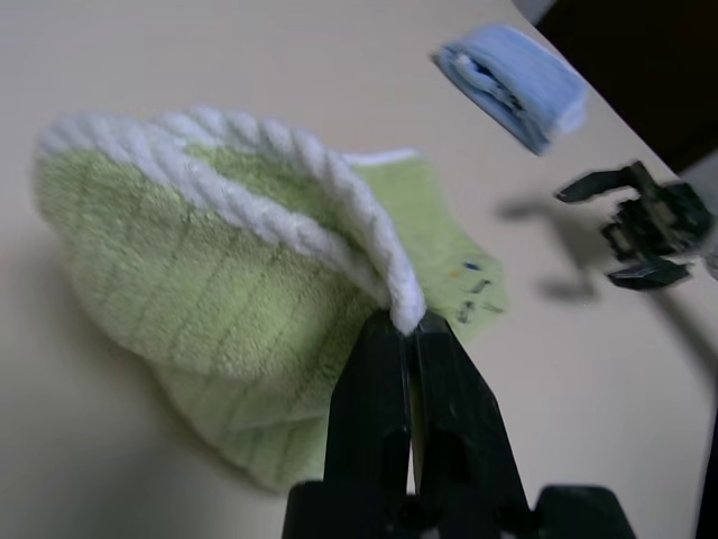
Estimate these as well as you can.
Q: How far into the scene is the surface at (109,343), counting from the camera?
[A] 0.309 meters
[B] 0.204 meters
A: B
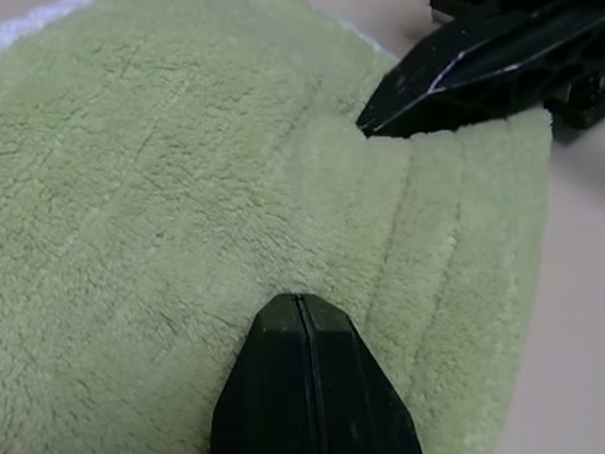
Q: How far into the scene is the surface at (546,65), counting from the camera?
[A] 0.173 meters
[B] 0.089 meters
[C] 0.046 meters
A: A
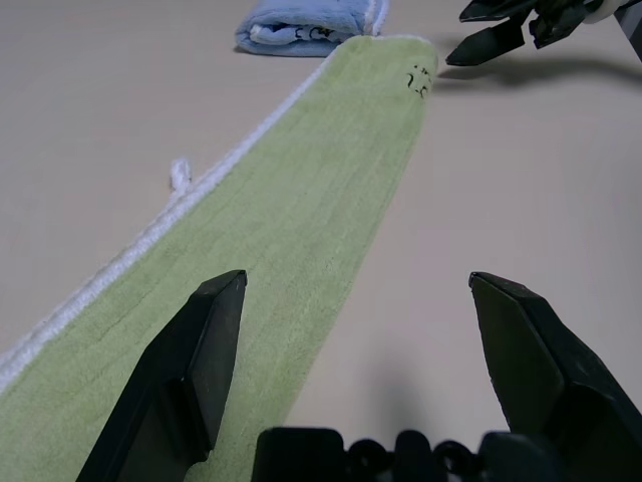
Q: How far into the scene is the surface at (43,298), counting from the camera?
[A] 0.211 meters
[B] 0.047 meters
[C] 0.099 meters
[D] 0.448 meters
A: A
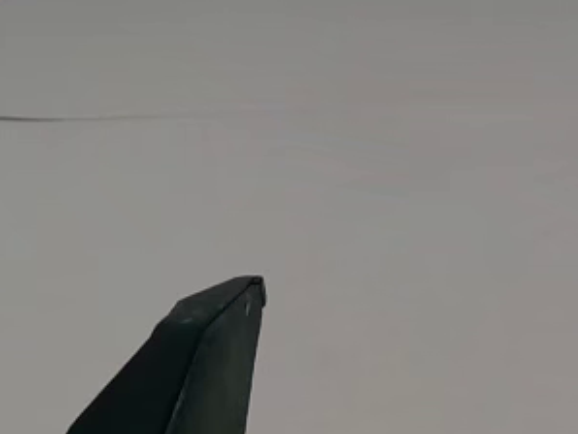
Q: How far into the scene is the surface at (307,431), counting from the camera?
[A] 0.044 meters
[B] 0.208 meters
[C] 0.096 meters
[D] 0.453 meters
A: B
